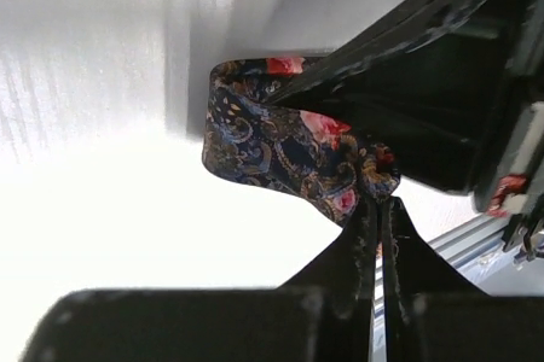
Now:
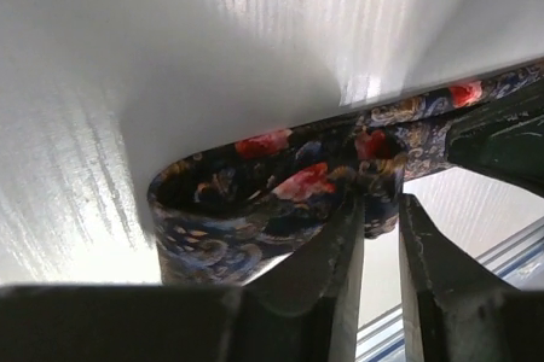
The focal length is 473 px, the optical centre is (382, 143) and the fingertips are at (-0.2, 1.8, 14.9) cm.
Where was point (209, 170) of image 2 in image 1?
[243, 74]
